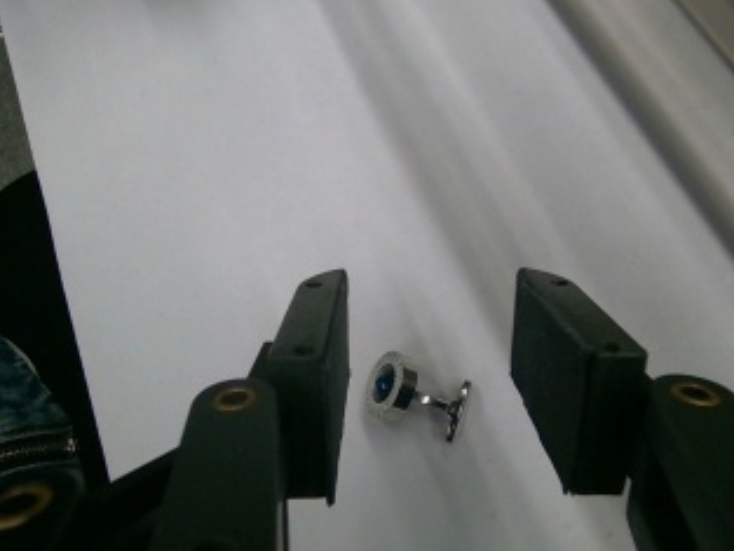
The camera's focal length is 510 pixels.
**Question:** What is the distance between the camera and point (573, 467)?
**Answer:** That's 73 millimeters.

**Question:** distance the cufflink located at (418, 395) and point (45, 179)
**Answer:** Approximately 147 millimeters.

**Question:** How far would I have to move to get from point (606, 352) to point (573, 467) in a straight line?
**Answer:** They're about 18 millimeters apart.

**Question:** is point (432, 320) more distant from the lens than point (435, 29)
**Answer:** No

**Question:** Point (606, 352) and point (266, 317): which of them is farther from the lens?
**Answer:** I'd go with point (266, 317).

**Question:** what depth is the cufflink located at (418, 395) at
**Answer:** Close to 140 millimeters.

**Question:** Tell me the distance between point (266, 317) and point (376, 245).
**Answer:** About 40 millimeters apart.

